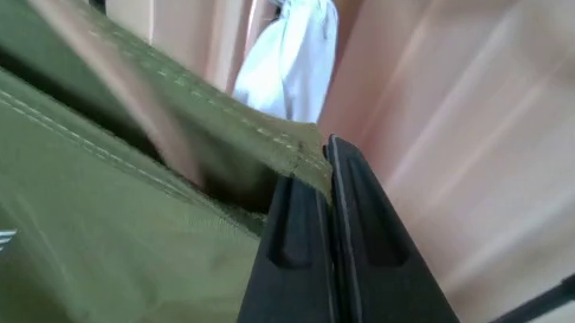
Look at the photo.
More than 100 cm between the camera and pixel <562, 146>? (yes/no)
no
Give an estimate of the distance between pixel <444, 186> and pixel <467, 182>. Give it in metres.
0.046 m
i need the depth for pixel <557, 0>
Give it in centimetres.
45.3 cm
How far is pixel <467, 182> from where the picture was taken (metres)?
0.701 m
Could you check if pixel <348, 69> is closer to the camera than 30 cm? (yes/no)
no
